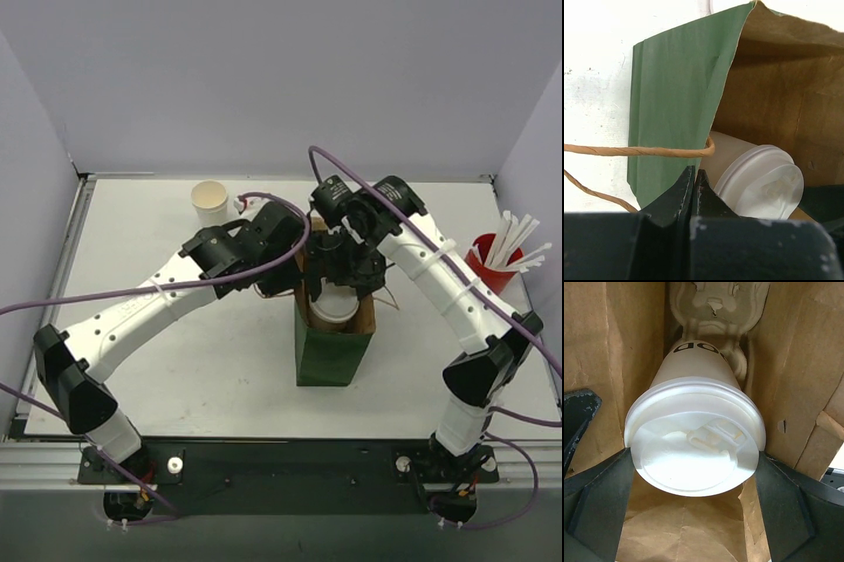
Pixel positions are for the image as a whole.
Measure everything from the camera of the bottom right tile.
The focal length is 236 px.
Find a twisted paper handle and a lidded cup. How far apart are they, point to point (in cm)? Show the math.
Twisted paper handle: at (840, 431), depth ≈ 9.4 cm
Lidded cup: at (695, 422), depth ≈ 12.5 cm
Offset in the image plane ≈ 5.9 cm
Depth offset = 12.5 - 9.4 = 3.1 cm
Distance = √(offset in the image plane² + depth offset²) = √(5.9² + 3.1²) = 6.7 cm
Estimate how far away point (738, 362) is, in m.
0.23
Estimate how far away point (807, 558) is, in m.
0.08
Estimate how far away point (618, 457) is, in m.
0.12
